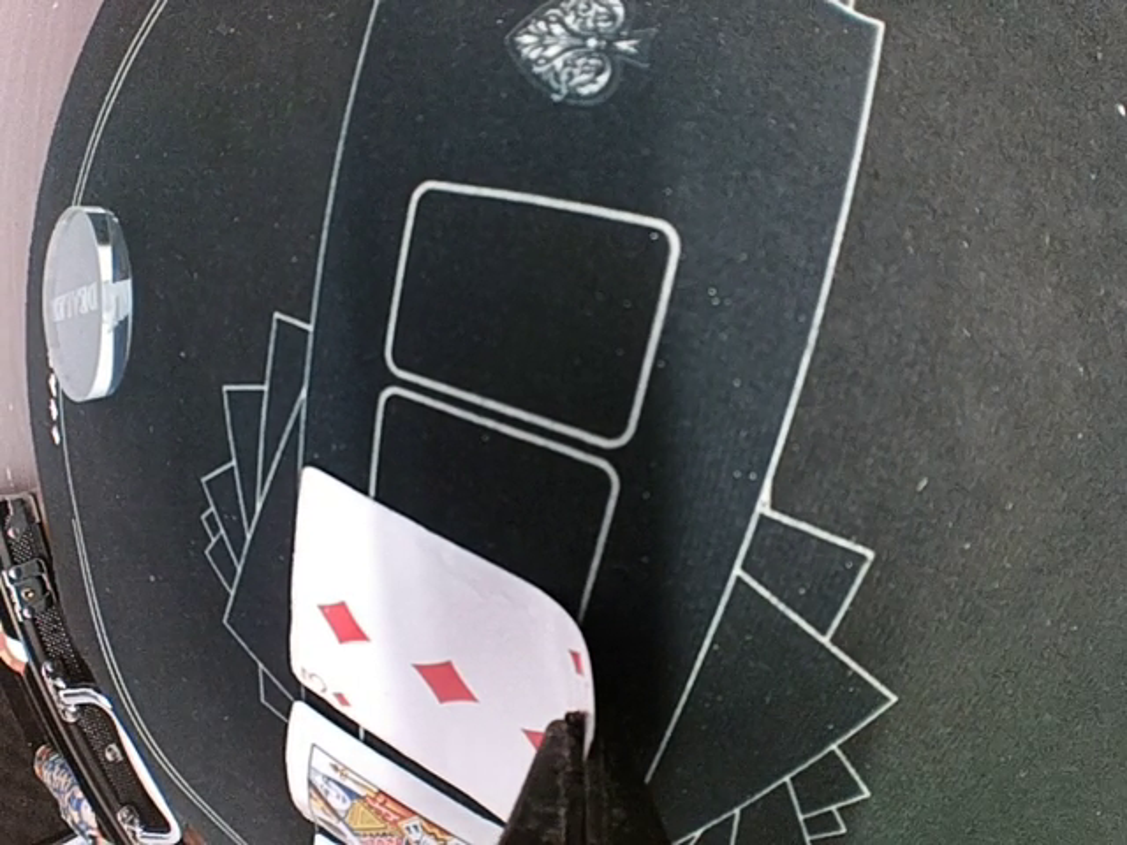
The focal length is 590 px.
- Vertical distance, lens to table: 3.1 inches
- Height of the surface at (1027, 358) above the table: 0.0 inches
